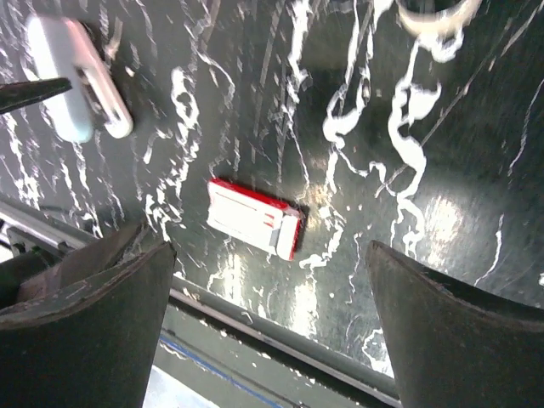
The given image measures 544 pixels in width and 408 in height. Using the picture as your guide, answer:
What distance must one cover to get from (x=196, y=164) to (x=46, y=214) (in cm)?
30.5

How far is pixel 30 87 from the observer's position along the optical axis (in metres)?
0.148

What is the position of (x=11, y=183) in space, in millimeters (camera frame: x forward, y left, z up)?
(470, 377, 35)

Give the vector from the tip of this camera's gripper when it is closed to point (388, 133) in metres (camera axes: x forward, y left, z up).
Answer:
(0.046, -0.068, 0.063)

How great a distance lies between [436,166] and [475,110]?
0.112 feet

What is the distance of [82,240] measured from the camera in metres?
0.428

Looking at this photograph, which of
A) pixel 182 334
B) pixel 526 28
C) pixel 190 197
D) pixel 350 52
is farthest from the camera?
pixel 182 334

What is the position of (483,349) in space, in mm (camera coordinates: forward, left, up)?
(67, -42, -29)

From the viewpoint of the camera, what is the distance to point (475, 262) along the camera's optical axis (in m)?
0.195

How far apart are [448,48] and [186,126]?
0.191m

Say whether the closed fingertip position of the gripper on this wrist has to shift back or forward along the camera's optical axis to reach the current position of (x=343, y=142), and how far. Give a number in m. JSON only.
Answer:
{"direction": "forward", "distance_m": 0.061}

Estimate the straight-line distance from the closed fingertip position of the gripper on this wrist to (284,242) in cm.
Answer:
10.0

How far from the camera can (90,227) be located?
0.403 metres

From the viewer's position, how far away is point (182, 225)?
12.41 inches

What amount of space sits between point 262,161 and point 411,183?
105 millimetres

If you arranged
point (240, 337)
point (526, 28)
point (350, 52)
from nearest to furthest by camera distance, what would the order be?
point (526, 28) → point (350, 52) → point (240, 337)

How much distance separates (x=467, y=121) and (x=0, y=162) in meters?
0.570

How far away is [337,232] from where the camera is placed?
23.4cm

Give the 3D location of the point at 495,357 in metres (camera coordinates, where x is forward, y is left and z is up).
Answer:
(0.063, -0.042, -0.029)

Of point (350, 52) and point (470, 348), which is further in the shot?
point (350, 52)

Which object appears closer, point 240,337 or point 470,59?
point 470,59

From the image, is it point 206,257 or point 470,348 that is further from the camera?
point 206,257

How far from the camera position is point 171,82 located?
0.862 feet

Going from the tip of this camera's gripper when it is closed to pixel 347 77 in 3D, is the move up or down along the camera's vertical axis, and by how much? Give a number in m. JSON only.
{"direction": "up", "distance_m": 0.096}

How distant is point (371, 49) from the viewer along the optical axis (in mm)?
184

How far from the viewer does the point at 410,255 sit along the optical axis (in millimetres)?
213

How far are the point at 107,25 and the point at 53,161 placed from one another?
0.645 ft
